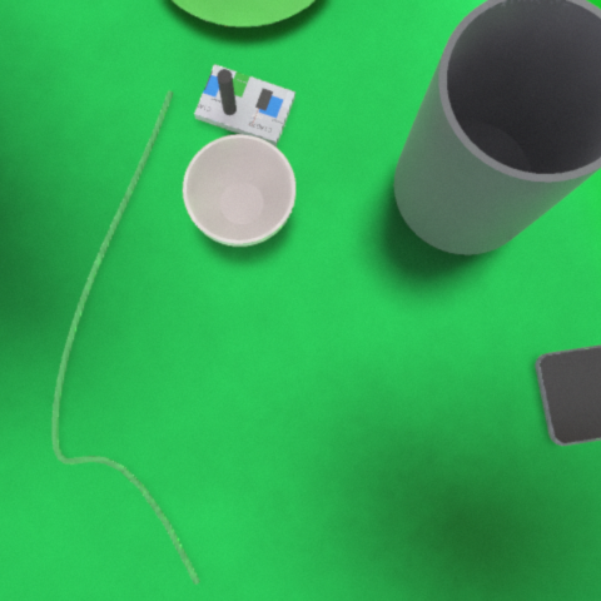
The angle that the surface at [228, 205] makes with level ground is 0°.
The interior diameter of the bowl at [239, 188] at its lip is 83mm.
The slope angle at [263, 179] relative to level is 38°.
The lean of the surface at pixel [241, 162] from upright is 42°.
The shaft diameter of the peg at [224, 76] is 12mm.
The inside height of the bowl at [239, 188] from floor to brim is 41mm.
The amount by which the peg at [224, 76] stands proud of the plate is 62mm.
